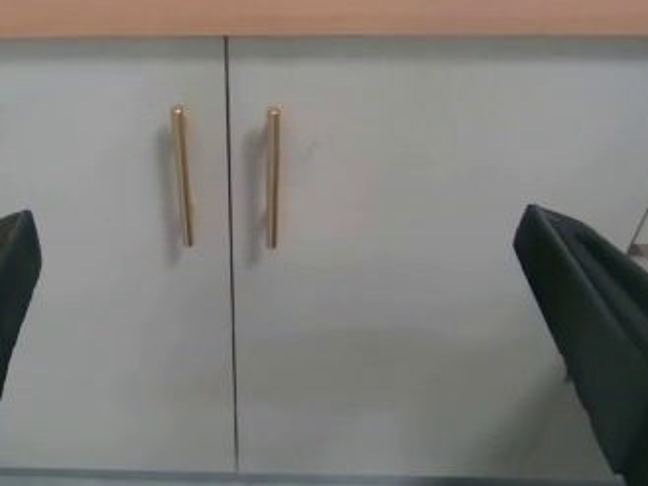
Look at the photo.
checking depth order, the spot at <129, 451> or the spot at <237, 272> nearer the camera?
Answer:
the spot at <237, 272>
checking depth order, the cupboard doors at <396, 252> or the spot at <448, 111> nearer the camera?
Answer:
the spot at <448, 111>
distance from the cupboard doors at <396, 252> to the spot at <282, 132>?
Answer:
16.5 centimetres
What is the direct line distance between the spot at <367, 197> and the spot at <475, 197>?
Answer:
9.1 centimetres
